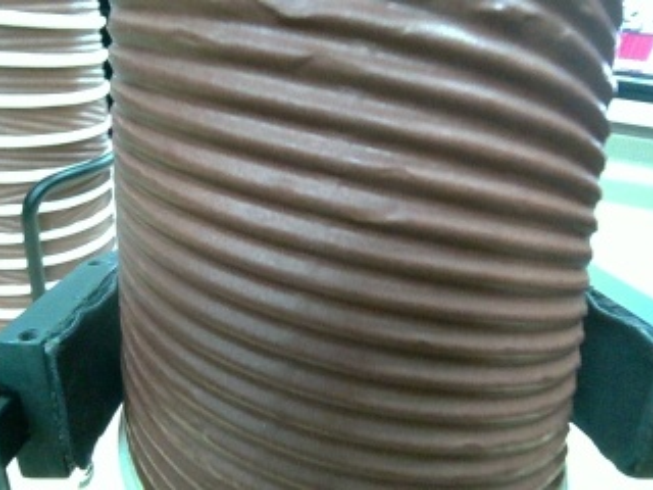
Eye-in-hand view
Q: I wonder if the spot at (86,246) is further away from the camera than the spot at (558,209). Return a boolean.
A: true
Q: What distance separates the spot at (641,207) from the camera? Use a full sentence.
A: From the lens, the spot at (641,207) is about 1513mm away.
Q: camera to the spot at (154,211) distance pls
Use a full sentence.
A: The range from the camera to the spot at (154,211) is 53mm.
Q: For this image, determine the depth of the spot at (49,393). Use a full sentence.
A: Along the camera's viewing axis, the spot at (49,393) is 61mm out.
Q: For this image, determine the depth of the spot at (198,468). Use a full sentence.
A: Seen from the camera, the spot at (198,468) lies at a depth of 58mm.
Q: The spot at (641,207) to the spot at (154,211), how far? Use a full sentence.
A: A straight line from the spot at (641,207) to the spot at (154,211) would be 1796mm long.
